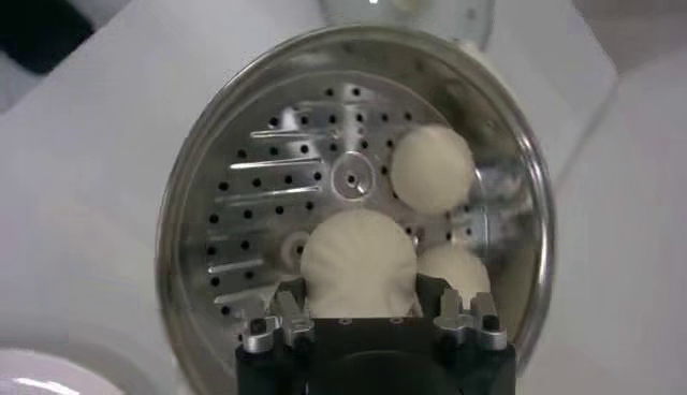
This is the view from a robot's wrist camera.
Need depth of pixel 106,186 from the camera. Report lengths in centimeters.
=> 36.3 centimeters
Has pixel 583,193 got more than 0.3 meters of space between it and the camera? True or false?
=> true
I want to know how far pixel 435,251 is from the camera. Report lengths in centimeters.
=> 31.4 centimeters
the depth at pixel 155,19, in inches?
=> 15.0 inches
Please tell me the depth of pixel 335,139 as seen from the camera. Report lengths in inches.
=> 11.7 inches
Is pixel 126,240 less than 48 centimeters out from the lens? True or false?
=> true
